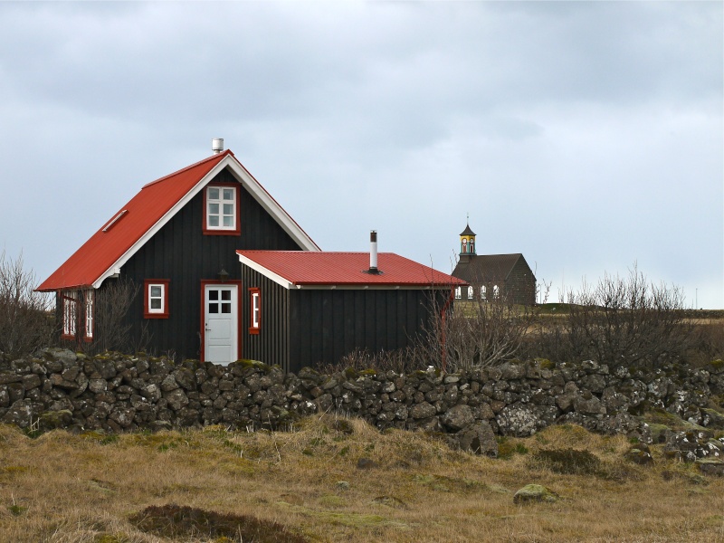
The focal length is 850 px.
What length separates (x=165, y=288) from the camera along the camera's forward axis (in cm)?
2375

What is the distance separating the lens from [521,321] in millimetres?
19969

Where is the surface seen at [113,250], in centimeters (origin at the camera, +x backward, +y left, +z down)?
(-2462, 718, -61)

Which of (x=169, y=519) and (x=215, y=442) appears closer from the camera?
(x=169, y=519)

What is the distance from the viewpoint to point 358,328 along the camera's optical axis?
69.9 ft

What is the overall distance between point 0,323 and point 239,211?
23.1 feet

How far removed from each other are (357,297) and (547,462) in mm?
8292

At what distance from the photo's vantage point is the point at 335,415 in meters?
15.0

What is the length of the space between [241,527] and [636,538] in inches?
163

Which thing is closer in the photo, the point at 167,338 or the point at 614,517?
the point at 614,517

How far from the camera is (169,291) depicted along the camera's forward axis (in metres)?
23.8

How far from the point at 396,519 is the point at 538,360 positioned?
8.23 m

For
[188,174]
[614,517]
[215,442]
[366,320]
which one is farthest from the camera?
[188,174]

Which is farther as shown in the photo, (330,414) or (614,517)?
(330,414)

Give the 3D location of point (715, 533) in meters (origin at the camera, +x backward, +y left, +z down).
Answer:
(-9.38, -3.89, 2.88)

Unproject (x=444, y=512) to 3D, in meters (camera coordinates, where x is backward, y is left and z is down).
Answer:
(-10.54, -1.02, 2.98)

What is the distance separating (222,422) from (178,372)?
117cm

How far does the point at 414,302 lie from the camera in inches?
869

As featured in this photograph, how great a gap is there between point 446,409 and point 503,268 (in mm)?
60494

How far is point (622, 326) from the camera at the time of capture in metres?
22.2

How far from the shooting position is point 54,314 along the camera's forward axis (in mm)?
30328

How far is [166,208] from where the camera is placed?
23.3m

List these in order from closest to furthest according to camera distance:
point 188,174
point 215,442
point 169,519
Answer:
point 169,519 → point 215,442 → point 188,174
